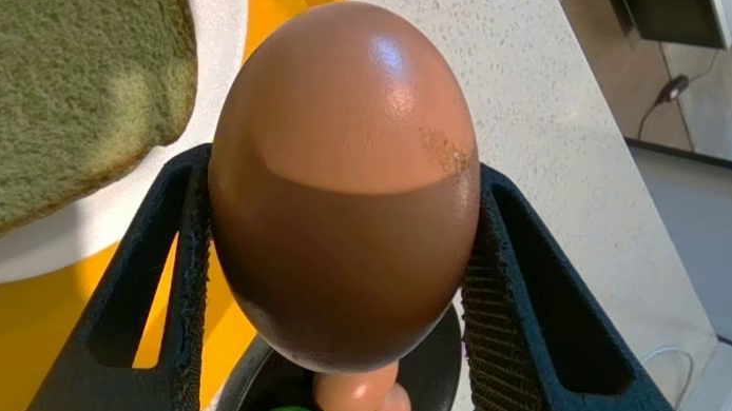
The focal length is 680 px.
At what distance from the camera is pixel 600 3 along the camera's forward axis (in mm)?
2061

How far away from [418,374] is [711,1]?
70.94 inches

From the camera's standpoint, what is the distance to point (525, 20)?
456 mm

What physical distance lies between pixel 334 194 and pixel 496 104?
38.9 cm

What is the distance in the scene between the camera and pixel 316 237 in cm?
9.3

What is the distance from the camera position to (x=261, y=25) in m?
0.313

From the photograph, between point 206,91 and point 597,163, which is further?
point 597,163

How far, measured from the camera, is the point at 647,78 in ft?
7.963

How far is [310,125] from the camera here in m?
0.092

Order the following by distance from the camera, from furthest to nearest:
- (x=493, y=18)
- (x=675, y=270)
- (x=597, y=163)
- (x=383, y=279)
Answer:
(x=675, y=270) → (x=597, y=163) → (x=493, y=18) → (x=383, y=279)

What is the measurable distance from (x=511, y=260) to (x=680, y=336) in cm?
86.0

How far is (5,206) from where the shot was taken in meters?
0.231

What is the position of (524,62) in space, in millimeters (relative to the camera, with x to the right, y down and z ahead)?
(103, -95, 470)

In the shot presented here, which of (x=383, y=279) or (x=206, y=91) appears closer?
(x=383, y=279)

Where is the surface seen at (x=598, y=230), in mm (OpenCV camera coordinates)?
(200, 22, 625)

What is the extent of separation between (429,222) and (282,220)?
20 mm

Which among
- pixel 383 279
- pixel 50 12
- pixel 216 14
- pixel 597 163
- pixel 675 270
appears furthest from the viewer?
pixel 675 270

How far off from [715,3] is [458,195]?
2.116m

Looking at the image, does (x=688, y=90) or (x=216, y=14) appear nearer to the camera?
(x=216, y=14)

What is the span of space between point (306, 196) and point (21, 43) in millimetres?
177

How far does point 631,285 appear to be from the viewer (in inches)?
28.30

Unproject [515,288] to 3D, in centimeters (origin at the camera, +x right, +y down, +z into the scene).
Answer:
(1.9, 1.1, 9.4)

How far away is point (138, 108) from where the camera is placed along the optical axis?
0.257m
